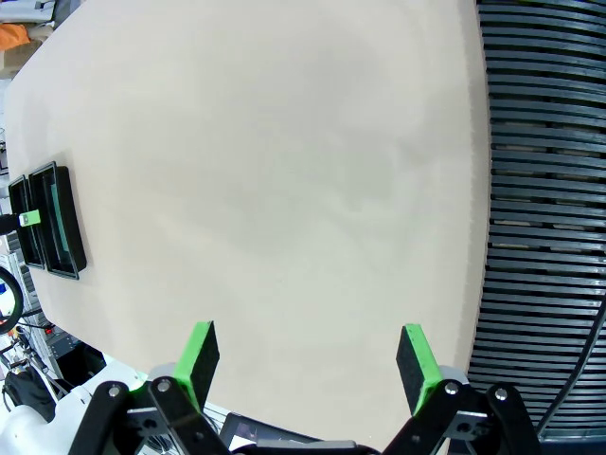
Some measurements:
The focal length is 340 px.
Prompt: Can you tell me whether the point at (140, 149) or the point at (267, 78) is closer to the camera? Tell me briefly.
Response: The point at (267, 78) is nearer.

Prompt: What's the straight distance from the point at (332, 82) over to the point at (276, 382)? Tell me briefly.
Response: approx 304 mm

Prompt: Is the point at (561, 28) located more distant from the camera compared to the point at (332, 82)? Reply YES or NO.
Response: NO

